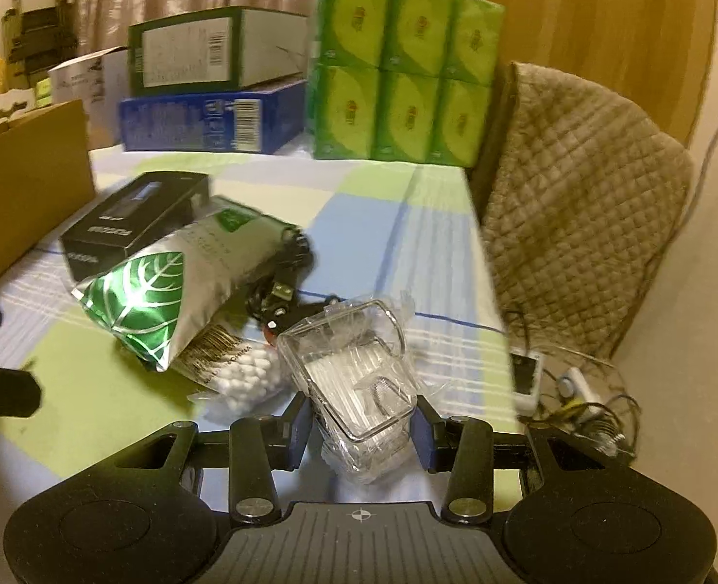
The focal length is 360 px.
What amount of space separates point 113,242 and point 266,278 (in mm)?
114

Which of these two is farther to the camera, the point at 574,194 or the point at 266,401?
the point at 574,194

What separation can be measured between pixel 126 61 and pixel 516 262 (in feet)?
2.649

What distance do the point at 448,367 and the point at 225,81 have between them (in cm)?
44.9

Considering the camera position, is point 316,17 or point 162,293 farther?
point 316,17

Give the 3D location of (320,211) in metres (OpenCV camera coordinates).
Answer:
(-0.037, -0.079, 0.346)

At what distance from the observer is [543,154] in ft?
1.663

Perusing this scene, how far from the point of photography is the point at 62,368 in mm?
168

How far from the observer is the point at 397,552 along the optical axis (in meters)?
0.044

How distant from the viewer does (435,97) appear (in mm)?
436

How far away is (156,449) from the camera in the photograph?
2.85 inches

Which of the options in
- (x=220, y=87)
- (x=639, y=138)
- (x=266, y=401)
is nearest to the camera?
(x=266, y=401)

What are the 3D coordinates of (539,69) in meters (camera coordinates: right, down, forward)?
(0.283, -0.358, 0.443)

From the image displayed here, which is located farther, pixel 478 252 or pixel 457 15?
pixel 457 15

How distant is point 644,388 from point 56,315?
2.919 feet

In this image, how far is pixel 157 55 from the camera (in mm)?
381

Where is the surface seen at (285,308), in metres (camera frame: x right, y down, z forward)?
(-0.042, 0.009, 0.204)

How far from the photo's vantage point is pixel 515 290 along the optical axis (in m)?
0.640

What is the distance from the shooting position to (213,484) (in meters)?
0.132

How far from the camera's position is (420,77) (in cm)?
41.5

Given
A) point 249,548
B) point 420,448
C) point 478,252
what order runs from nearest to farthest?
point 249,548 < point 420,448 < point 478,252

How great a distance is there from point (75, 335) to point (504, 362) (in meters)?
0.288

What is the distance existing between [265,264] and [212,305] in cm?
5.9
